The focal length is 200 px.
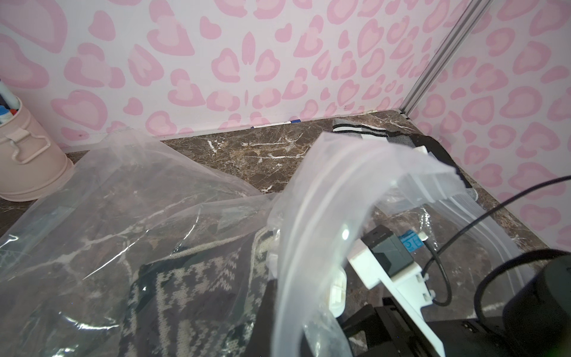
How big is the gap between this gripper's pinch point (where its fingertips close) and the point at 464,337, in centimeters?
18.1

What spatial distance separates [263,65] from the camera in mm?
435

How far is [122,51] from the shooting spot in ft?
1.076

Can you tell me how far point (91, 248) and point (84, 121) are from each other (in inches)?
9.29

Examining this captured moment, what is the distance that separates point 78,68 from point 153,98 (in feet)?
0.346

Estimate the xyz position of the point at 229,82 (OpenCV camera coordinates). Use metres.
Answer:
(-0.108, -0.194, 0.432)

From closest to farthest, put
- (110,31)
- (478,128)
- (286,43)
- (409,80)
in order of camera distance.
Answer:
(110,31)
(286,43)
(478,128)
(409,80)

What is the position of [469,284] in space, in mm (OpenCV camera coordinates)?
(334, 174, 348)

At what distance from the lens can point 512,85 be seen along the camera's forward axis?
508 mm

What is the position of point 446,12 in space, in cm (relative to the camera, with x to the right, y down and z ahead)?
(43.6, -40.2, 51.8)

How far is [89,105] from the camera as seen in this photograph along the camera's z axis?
0.361m

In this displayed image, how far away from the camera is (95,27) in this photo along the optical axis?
0.297m

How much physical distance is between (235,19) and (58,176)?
0.384m

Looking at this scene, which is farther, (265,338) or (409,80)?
(409,80)

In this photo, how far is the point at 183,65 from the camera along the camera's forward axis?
0.377m

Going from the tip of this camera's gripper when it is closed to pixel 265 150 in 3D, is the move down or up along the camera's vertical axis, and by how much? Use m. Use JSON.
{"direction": "up", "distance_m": 0.108}

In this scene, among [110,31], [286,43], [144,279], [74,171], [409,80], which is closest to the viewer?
[144,279]

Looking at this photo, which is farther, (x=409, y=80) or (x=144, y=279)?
(x=409, y=80)

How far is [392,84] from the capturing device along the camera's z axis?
63.4 centimetres

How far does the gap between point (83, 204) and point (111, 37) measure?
9.84 inches

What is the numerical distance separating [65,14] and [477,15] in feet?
2.898

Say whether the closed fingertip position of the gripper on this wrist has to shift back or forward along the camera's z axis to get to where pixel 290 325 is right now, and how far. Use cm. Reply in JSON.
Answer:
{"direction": "back", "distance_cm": 2.8}

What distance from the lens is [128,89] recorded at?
36.7 cm

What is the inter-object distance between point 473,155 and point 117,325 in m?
0.893

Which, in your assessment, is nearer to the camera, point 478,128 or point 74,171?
point 74,171

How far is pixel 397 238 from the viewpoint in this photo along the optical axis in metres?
0.164

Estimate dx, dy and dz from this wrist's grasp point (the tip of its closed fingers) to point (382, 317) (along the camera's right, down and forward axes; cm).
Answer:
(9.6, 7.1, 9.1)
